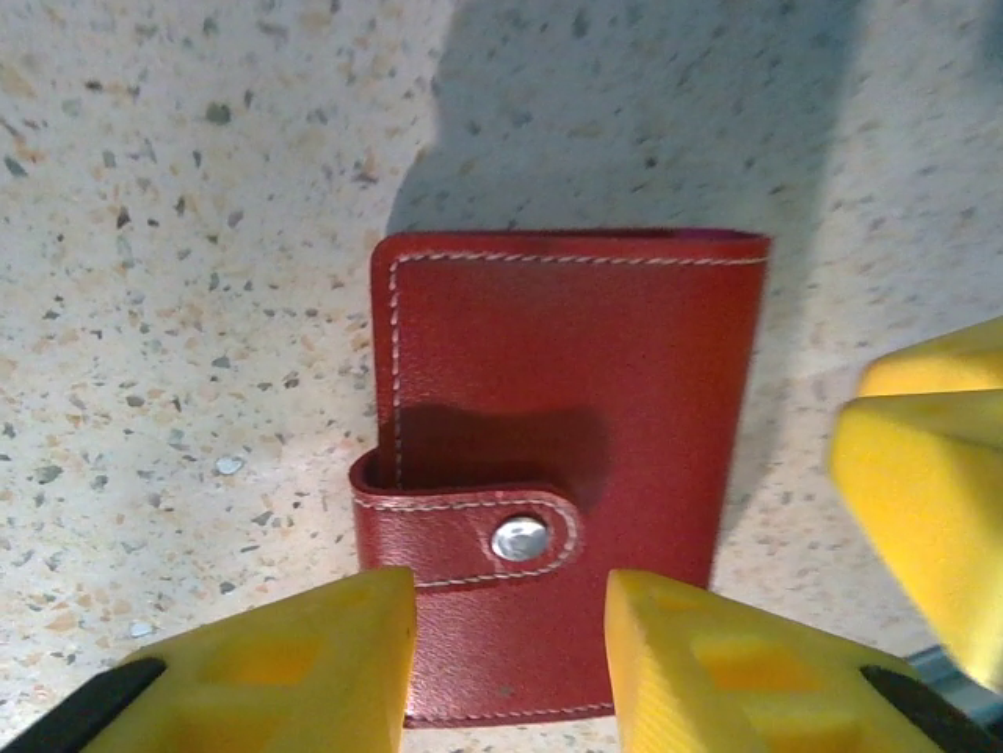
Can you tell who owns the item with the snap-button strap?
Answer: No, I can't tell.
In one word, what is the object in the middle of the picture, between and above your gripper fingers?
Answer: Wallet
What would you say the width of the red stitched-leather card holder located at [564, 424] is?
Answer: 74 mm
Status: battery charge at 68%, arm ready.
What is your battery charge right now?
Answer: 68%.
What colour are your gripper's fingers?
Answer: Yellow.
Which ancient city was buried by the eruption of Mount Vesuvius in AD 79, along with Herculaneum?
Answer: Pompeii was buried by the eruption.
